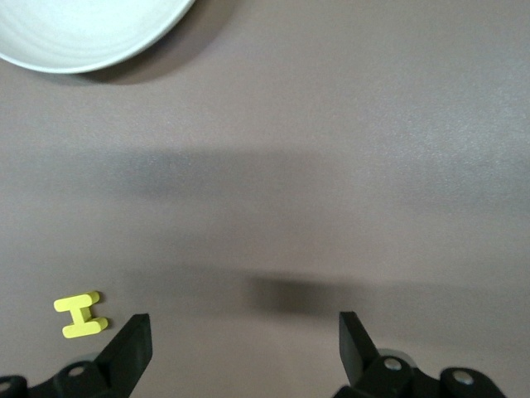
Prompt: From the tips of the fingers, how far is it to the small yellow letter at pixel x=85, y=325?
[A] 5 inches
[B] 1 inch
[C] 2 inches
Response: [A] 5 inches

